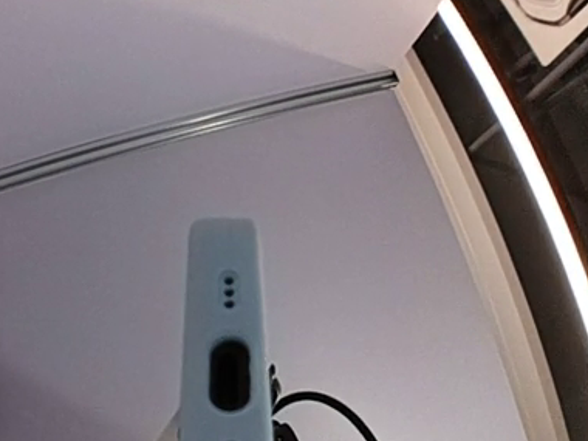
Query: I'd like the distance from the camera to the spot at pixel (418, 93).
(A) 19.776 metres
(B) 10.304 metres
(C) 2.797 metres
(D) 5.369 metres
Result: (C) 2.797 metres
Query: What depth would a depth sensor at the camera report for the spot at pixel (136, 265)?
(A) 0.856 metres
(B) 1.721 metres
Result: (A) 0.856 metres
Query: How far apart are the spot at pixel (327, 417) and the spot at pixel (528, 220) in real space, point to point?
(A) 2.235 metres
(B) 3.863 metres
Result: (A) 2.235 metres
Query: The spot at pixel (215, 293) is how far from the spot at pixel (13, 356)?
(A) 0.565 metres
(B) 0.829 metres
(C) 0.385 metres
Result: (B) 0.829 metres
